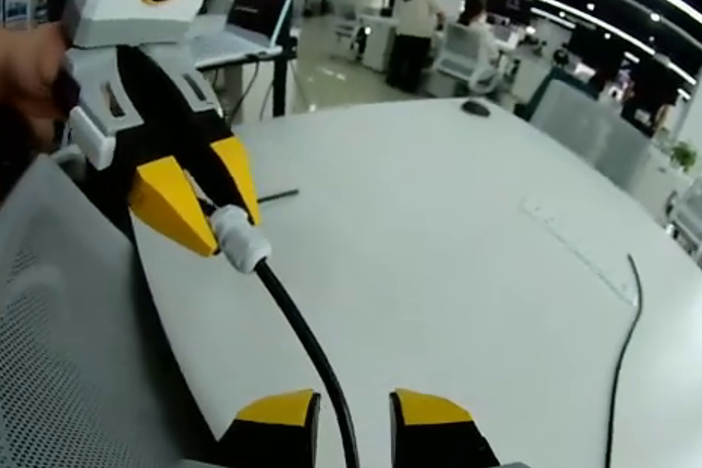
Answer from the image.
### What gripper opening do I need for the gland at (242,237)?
17 millimetres

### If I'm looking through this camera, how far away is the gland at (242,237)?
120 millimetres

